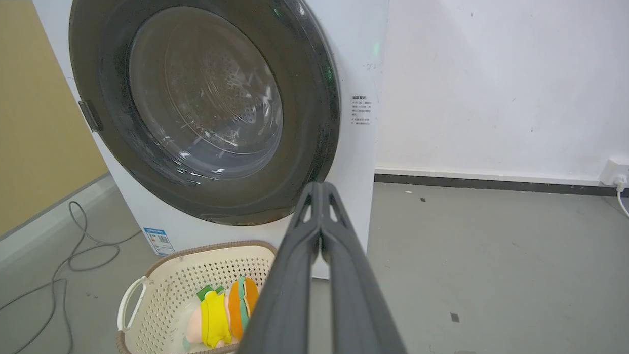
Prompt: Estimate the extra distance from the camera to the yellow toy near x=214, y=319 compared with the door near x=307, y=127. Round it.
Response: By about 13 centimeters.

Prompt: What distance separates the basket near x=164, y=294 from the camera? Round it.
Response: It's about 56 centimeters away.

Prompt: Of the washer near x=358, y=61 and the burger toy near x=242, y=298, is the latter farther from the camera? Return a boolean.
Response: True

